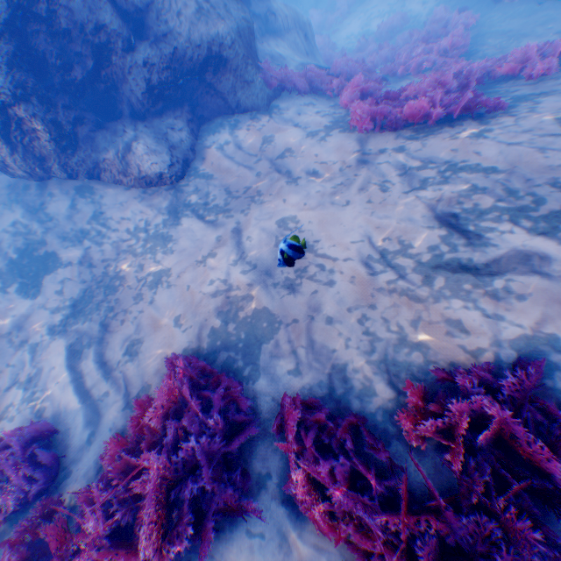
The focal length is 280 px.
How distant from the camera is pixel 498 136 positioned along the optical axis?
14.5ft

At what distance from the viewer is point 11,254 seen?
20.0ft

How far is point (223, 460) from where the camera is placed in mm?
2695

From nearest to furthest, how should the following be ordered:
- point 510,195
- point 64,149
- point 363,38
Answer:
point 510,195
point 64,149
point 363,38

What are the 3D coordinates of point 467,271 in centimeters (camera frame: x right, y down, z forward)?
(217, -11, 326)

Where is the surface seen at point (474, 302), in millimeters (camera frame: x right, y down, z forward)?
(2098, 242, 3031)

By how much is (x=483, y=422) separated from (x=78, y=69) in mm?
8636

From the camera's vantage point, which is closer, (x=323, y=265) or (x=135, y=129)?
(x=323, y=265)

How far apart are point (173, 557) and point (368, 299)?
304 centimetres

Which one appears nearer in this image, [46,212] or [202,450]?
[202,450]

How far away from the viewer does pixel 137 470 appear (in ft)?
9.00

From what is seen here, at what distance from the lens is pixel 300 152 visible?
19.5 ft

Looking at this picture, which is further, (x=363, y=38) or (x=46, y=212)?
(x=363, y=38)

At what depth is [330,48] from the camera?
560 inches

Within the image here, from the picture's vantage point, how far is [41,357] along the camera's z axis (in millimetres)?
4953

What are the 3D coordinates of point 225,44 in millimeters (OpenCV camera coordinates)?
(-1247, -5379, 6387)

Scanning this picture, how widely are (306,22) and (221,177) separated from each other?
8.79m

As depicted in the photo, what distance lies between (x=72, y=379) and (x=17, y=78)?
217 inches

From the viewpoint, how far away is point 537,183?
362 centimetres

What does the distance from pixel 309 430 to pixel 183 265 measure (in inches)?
143

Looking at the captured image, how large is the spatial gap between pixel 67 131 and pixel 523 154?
829 centimetres

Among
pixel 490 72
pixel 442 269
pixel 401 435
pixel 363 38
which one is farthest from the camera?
pixel 363 38

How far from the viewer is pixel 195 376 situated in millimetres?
3275
